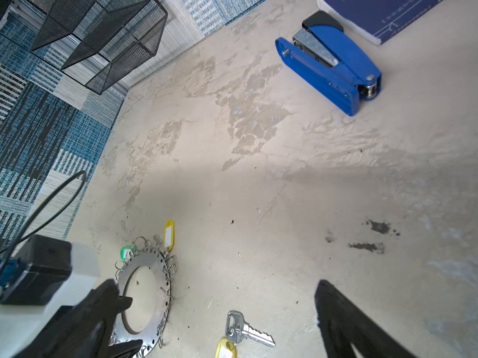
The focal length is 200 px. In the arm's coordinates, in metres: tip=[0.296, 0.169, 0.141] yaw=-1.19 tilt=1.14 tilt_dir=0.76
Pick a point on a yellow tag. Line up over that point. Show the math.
Yellow tag: pixel (169, 226)
Going straight down, the gripper lands at: (302, 297)
Offset right in the picture ≈ -0.191 m
Offset up in the picture ≈ 0.098 m
Picture right, in the arm's axes = (cos(yaw), sin(yaw)) = (cos(-1.19), sin(-1.19)) = (0.372, -0.928)
Picture up, in the arm's axes = (-sin(yaw), cos(yaw)) = (0.928, 0.372)
Move = offset right × picture right + offset up × picture up = -0.191 × (0.372, -0.928) + 0.098 × (0.928, 0.372) = (0.020, 0.214) m
Target = tip + move = (0.296, 0.169) + (0.020, 0.214) = (0.316, 0.383) m
Length of the move = √(0.020² + 0.214²) = 0.215 m
Already lined up (within 0.02 m)? 0.215 ≥ 0.02, so no
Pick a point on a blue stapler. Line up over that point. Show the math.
Blue stapler: pixel (324, 56)
Going straight down, the gripper lands at: (302, 297)
Offset right in the picture ≈ 0.083 m
Offset up in the picture ≈ 0.221 m
Picture right, in the arm's axes = (cos(yaw), sin(yaw)) = (cos(-1.19), sin(-1.19)) = (0.372, -0.928)
Picture up, in the arm's axes = (-sin(yaw), cos(yaw)) = (0.928, 0.372)
Move = offset right × picture right + offset up × picture up = 0.083 × (0.372, -0.928) + 0.221 × (0.928, 0.372) = (0.236, 0.005) m
Target = tip + move = (0.296, 0.169) + (0.236, 0.005) = (0.532, 0.174) m
Length of the move = √(0.236² + 0.005²) = 0.236 m
Already lined up (within 0.02 m)? 0.236 ≥ 0.02, so no
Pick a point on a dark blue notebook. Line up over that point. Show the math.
Dark blue notebook: pixel (376, 19)
Going straight down, the gripper lands at: (302, 297)
Offset right in the picture ≈ 0.140 m
Offset up in the picture ≈ 0.248 m
Picture right, in the arm's axes = (cos(yaw), sin(yaw)) = (cos(-1.19), sin(-1.19)) = (0.372, -0.928)
Picture up, in the arm's axes = (-sin(yaw), cos(yaw)) = (0.928, 0.372)
Move = offset right × picture right + offset up × picture up = 0.140 × (0.372, -0.928) + 0.248 × (0.928, 0.372) = (0.282, -0.038) m
Target = tip + move = (0.296, 0.169) + (0.282, -0.038) = (0.578, 0.131) m
Length of the move = √(0.282² + (-0.038)²) = 0.285 m
Already lined up (within 0.02 m)? 0.285 ≥ 0.02, so no
